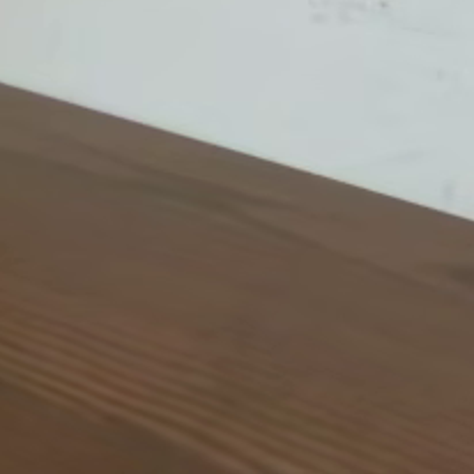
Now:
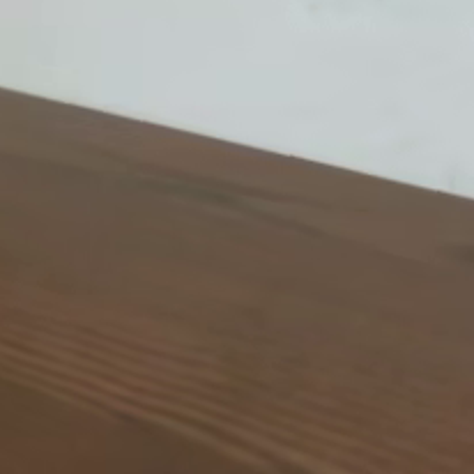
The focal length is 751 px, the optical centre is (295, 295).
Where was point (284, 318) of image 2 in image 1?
[276, 327]
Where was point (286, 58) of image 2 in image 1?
[289, 69]
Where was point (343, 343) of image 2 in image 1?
[335, 356]
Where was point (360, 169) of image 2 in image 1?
[356, 182]
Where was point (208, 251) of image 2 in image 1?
[202, 257]
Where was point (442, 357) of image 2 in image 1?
[433, 374]
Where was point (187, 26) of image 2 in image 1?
[191, 31]
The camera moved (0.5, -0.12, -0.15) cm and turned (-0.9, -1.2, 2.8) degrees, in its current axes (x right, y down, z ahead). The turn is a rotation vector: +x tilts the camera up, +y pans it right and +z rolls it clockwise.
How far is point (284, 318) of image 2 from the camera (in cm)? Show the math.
Match in image 1: (276, 327)
Lens distortion: small
With the camera's turn undone = (276, 327) rotated by (0.9, 1.2, -2.8) degrees = (293, 316)
Shift in x = 293 - 284 = 9 px, too small to triangulate
Estimated depth ≈ 43.3 cm
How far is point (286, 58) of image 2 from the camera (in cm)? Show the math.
Match in image 1: (289, 69)
Lens distortion: small
With the camera's turn undone = (289, 69) rotated by (0.9, 1.2, -2.8) degrees = (293, 56)
Shift in x = 293 - 286 = 7 px, too small to triangulate
Estimated depth ≈ 60.4 cm
